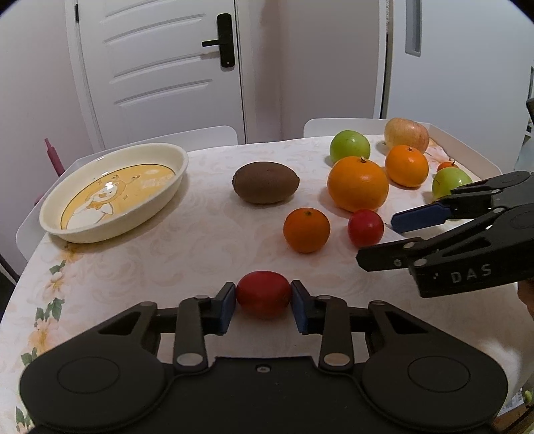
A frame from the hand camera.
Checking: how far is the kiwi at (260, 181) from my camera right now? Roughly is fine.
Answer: Its depth is about 23 centimetres.
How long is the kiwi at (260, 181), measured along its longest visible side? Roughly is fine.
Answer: 7 centimetres end to end.
